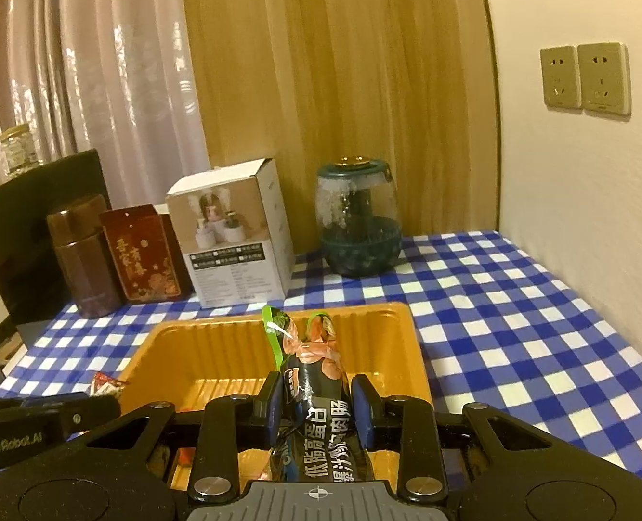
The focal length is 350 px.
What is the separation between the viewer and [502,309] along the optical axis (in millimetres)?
408

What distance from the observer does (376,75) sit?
0.520m

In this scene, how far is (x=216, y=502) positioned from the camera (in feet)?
0.162

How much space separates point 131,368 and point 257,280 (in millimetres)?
229

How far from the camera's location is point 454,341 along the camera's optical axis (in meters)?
0.370

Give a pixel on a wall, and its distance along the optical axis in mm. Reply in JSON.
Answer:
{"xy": [608, 180], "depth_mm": 321}

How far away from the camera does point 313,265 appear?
58.7 centimetres

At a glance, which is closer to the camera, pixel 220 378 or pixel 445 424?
pixel 445 424

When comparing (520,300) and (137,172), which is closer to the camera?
(520,300)

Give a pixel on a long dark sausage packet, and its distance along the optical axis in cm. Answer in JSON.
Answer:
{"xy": [319, 396], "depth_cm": 12.2}

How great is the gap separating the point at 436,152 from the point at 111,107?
1355mm

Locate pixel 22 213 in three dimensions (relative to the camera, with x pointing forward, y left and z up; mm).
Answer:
(627, 695, 131)

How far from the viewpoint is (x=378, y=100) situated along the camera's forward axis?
537 mm

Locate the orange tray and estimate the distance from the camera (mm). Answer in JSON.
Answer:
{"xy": [203, 348], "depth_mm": 361}

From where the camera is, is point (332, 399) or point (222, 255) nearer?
point (332, 399)

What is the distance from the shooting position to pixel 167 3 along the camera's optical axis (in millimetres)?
1084

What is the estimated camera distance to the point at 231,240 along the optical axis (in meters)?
0.469

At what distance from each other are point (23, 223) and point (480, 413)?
940 millimetres

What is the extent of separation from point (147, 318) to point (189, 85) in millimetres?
1101

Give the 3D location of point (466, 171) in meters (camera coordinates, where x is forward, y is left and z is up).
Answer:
(0.590, -0.257, 0.162)
